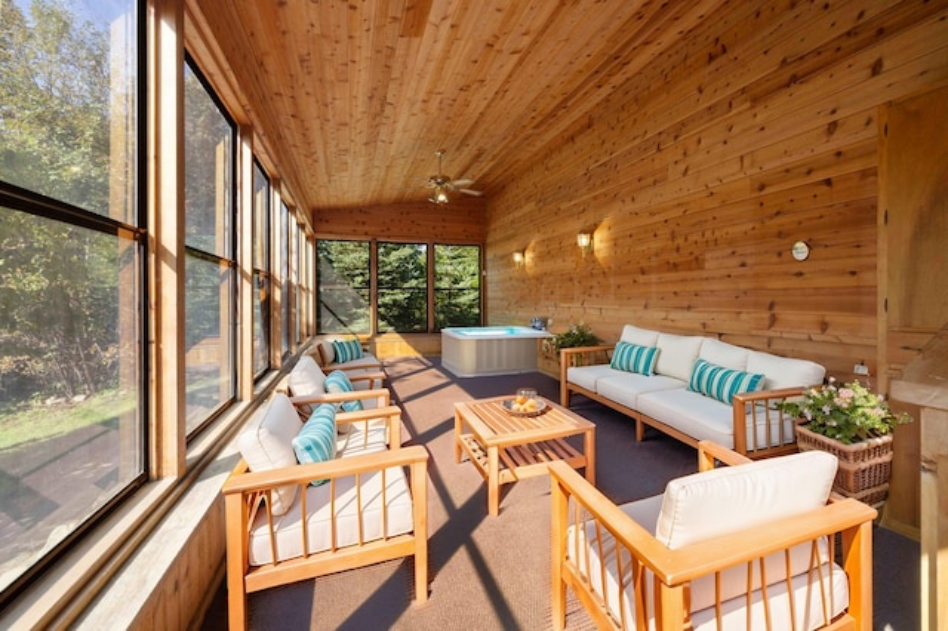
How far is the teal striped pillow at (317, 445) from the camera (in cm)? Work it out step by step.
Endpoints: (319, 404), (319, 486)
Physical span ≈ 37.8 cm
Span in the image = 486 − 404 = 82 px
Focal length ≈ 380 px
Distance = focal length × physical span / span in the image = 380 × 37.8 / 82 = 175.2 cm
